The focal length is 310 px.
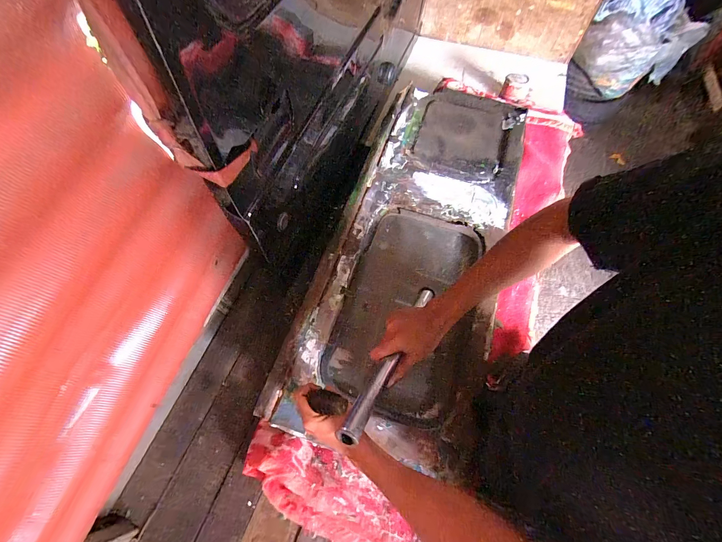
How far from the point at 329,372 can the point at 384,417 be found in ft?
0.427

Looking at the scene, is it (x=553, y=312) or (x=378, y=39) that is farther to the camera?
(x=553, y=312)

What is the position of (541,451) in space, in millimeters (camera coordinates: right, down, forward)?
(291, 291, 508)

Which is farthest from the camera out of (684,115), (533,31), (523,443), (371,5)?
(684,115)

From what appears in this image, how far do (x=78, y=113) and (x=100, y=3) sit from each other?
0.364ft

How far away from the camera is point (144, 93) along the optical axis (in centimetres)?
30.8

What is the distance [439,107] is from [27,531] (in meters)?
1.122

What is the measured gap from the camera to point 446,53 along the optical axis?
117.7cm

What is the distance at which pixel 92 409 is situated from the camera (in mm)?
389

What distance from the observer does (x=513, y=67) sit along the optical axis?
1.103 m

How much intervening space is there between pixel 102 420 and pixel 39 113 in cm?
35.9

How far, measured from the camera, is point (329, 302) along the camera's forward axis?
2.134ft

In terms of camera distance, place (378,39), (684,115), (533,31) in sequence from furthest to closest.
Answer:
(684,115)
(533,31)
(378,39)

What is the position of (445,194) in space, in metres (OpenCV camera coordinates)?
(0.208, -0.188, 0.777)

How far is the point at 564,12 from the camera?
101.9cm

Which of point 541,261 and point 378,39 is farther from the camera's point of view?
point 378,39

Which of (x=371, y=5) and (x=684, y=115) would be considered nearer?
(x=371, y=5)

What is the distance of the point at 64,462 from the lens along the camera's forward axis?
371mm

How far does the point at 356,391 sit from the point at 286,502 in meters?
0.222

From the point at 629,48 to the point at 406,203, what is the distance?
1.602m

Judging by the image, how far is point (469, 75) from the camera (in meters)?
1.064

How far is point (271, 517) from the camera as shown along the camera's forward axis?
0.562 m

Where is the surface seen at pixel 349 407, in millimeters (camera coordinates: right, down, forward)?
(-18, 205, 473)
